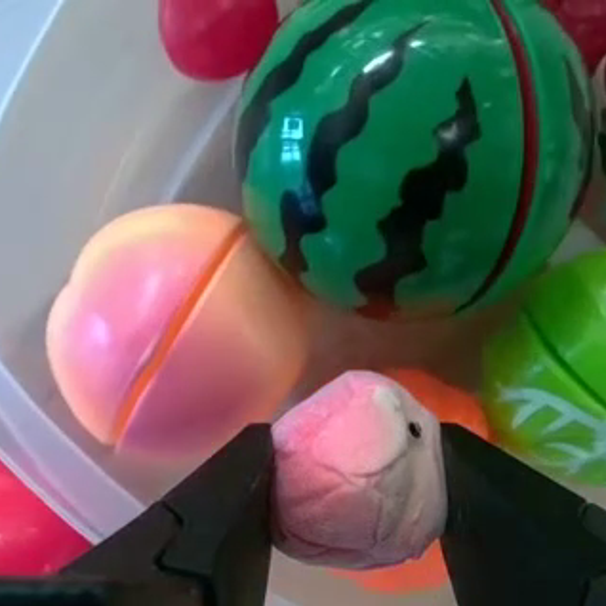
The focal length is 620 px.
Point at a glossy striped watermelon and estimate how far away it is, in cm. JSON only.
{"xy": [414, 126], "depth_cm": 9.0}
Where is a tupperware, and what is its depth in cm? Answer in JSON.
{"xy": [71, 134], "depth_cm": 14.8}
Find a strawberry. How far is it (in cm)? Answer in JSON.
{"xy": [601, 27], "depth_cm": 11.4}
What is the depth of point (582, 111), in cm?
9.8
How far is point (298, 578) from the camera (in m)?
0.17
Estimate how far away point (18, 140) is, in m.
0.15
